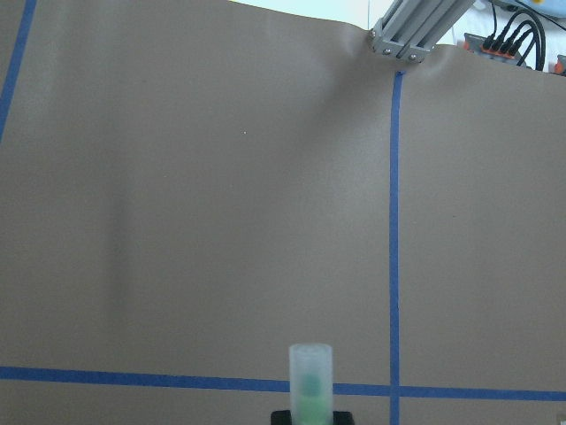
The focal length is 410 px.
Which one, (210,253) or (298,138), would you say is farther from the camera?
(298,138)

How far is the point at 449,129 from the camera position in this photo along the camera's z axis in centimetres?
48.6

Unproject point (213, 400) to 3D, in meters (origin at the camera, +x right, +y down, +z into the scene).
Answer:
(-0.063, 0.168, 0.370)

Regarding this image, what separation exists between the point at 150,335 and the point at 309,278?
15.8cm

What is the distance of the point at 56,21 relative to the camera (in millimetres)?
410

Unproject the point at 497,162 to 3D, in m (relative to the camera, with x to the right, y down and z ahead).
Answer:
(0.257, -0.062, 0.491)

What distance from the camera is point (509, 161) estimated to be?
1.625ft

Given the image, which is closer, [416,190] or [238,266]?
[238,266]

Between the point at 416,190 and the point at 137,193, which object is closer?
the point at 137,193

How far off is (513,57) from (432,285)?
410 millimetres

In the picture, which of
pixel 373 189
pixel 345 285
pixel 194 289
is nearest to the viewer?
pixel 194 289

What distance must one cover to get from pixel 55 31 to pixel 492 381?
1.884 feet

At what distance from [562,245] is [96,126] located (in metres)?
0.536

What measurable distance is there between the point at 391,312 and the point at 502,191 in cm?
20.5

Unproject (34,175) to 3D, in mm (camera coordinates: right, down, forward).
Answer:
(-229, -35, 376)

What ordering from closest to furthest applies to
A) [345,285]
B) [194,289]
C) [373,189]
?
[194,289], [345,285], [373,189]

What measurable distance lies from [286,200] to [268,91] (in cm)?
12.2

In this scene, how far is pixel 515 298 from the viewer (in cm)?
45.8

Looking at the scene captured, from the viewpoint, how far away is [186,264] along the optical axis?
0.389 m

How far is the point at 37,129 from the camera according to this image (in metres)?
0.385

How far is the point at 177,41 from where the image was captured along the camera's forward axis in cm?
43.4

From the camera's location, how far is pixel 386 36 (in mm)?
455

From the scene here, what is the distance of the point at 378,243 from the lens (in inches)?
17.15
